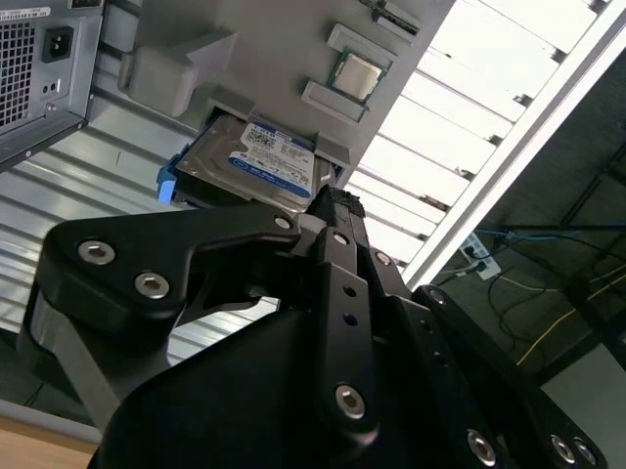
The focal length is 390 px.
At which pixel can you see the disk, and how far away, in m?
(258, 161), 0.267 m

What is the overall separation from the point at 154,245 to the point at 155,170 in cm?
33.8

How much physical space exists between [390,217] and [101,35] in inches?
12.25

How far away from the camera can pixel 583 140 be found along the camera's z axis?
1.162 m

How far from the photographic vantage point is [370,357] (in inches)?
2.96

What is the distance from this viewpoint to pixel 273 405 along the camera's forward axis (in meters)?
0.065

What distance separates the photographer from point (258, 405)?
0.209ft

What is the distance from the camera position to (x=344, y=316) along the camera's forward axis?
8.5cm

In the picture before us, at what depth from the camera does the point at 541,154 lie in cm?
119.5

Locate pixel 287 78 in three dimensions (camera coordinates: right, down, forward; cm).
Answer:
(-2.0, -13.0, 32.6)

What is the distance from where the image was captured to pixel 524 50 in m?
0.317

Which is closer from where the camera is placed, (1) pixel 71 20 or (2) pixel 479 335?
(2) pixel 479 335

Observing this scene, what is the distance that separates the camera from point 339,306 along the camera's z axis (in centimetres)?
8.6

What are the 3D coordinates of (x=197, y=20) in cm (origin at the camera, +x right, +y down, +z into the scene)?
(-9.1, -17.0, 30.8)

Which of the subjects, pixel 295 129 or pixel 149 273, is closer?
pixel 149 273

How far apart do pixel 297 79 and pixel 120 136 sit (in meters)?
0.180

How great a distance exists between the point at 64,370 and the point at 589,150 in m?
1.452

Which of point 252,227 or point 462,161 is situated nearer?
point 252,227
